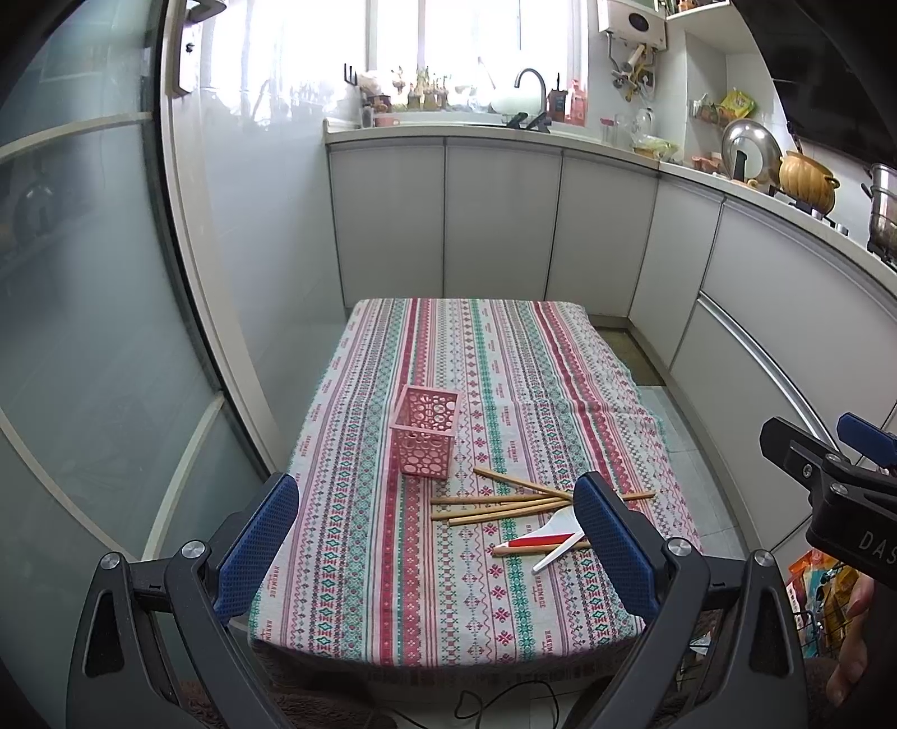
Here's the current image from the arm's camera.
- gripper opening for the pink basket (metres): 0.077
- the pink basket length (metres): 0.122
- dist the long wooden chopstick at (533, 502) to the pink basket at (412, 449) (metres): 0.176
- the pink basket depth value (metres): 0.431
